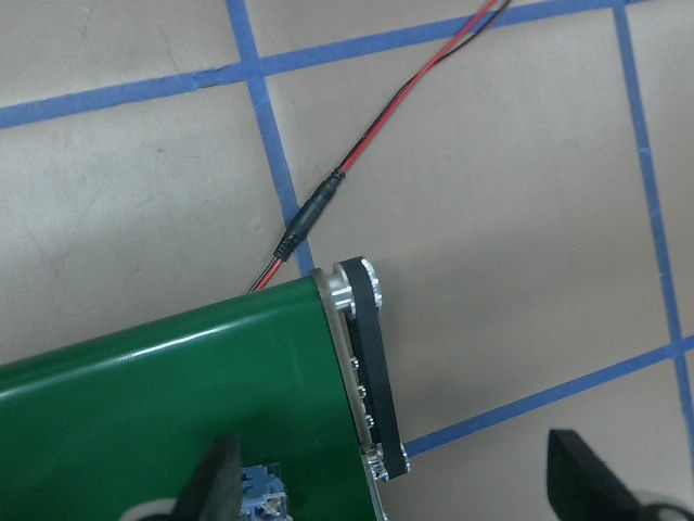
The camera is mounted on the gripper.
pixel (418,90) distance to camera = 29.8 cm.
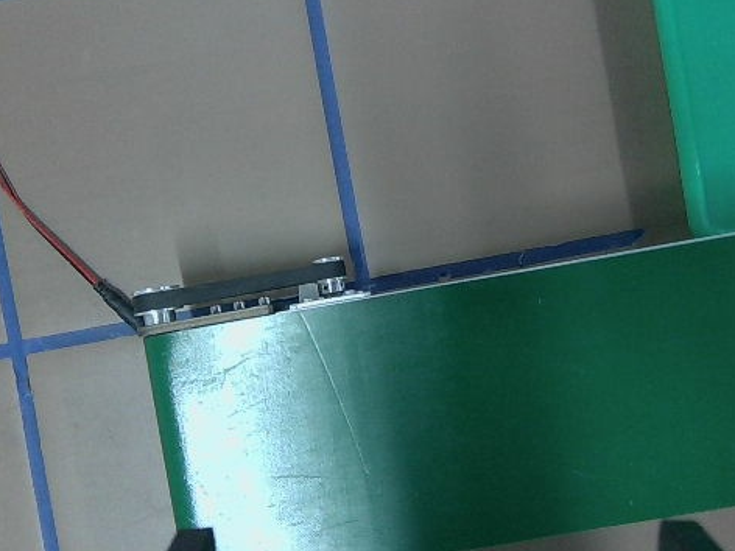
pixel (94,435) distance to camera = 48.9 cm.
